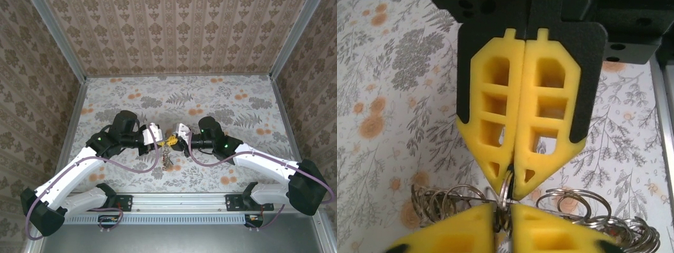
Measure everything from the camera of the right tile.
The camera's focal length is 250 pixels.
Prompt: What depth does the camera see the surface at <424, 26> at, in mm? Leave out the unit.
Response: 504

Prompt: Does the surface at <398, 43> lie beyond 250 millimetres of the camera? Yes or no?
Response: Yes

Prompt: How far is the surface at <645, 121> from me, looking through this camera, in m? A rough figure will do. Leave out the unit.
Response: 0.33

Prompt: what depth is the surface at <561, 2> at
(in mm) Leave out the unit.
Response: 79

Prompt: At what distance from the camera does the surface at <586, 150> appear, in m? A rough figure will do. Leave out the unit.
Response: 0.33

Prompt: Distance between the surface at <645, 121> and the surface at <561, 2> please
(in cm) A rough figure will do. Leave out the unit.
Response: 30

